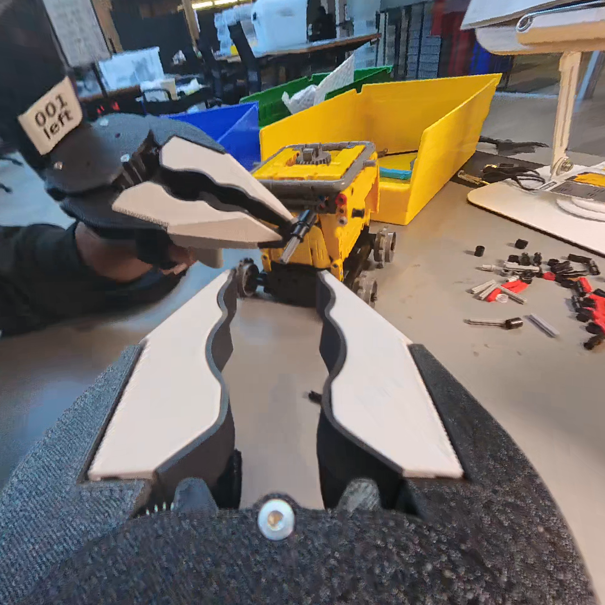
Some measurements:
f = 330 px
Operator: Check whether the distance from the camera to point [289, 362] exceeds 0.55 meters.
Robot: No.
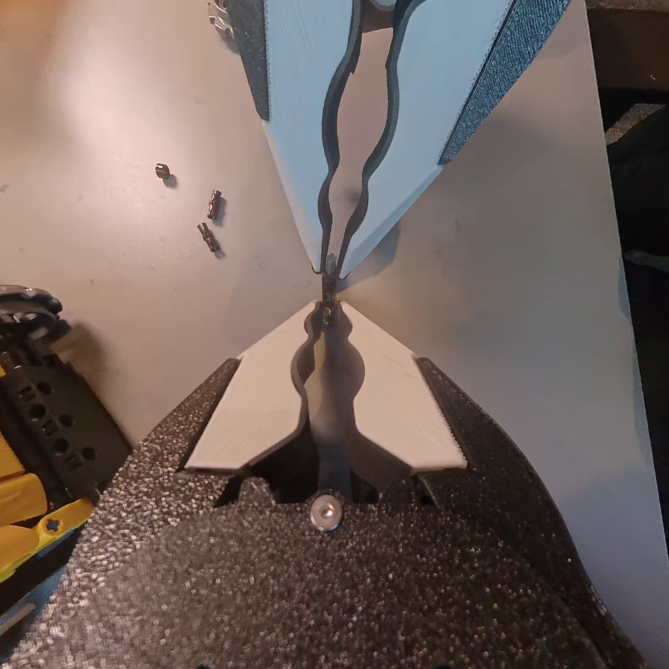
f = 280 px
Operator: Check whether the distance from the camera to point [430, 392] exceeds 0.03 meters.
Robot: Yes.
